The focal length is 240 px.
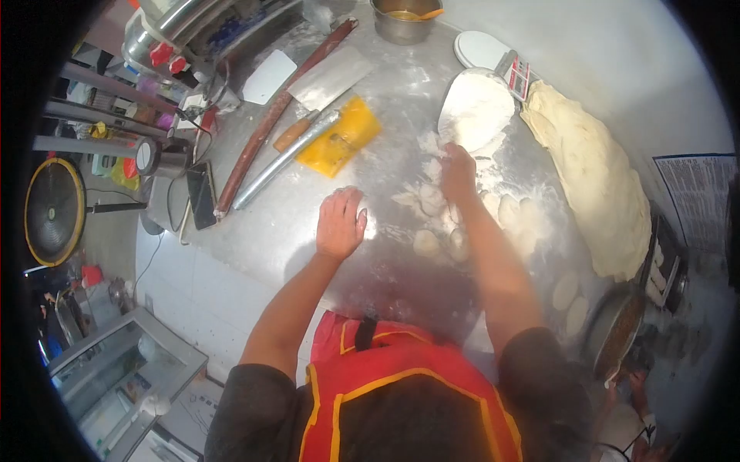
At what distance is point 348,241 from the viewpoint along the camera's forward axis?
437 mm

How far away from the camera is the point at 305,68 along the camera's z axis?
15.54 inches

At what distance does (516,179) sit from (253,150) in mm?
596

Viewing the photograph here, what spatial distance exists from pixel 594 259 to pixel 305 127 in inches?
34.04

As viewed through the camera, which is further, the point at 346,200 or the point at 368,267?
the point at 368,267

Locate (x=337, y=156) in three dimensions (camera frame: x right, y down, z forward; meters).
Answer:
(-0.094, -0.154, 0.445)

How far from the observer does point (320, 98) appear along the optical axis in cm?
42.1

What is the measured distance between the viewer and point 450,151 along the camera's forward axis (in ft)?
1.390

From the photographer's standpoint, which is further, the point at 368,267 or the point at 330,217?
the point at 368,267

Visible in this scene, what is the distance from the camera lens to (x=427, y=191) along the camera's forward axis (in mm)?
452

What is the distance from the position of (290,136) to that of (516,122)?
0.526 metres

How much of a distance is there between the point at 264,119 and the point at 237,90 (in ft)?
0.510

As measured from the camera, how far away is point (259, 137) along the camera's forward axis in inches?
16.21

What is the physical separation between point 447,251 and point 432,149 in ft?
0.717

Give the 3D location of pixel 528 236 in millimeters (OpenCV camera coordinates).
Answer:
(334, 4, 480)

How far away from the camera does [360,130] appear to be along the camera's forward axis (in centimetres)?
44.5

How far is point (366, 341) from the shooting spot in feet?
1.262

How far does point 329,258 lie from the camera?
1.394ft

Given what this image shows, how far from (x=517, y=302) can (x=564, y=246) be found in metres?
0.381

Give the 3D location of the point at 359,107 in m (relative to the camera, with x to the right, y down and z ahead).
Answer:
(-0.053, -0.265, 0.440)
